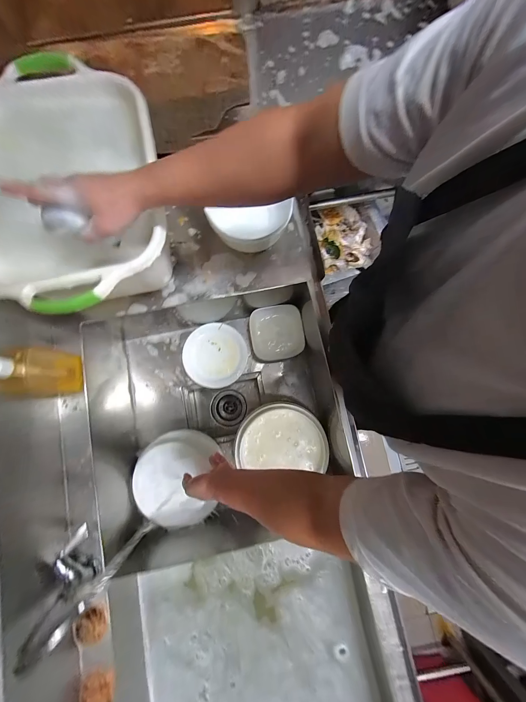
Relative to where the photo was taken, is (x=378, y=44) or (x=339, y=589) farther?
(x=378, y=44)

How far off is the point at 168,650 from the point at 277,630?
0.26 meters

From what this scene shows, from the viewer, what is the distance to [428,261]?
24.0 centimetres

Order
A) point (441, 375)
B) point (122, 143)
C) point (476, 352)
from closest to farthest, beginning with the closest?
point (476, 352), point (441, 375), point (122, 143)

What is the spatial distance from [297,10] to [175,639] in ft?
5.47

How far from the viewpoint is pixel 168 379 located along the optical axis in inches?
31.76

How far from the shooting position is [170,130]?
2.066 ft

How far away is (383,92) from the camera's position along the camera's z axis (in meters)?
0.23

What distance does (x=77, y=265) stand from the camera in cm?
46.2

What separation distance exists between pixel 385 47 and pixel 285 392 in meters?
1.01

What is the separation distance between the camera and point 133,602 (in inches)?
25.78

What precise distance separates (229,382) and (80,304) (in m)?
0.44

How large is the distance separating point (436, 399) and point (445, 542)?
0.340ft

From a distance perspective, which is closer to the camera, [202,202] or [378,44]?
[202,202]

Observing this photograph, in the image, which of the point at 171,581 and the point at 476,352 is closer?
the point at 476,352

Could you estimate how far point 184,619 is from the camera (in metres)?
0.61

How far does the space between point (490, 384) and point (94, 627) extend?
75.5 centimetres

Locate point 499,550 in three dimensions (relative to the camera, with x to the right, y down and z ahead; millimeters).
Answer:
(139, 117, 150)

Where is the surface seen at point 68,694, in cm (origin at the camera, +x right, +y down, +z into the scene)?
(-39.4, 69.6, 51.6)

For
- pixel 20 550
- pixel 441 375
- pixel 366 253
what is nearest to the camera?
pixel 441 375

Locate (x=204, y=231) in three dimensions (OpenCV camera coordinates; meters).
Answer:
(-0.144, -0.295, 0.627)

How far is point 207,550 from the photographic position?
548 mm

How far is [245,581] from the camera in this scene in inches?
24.05
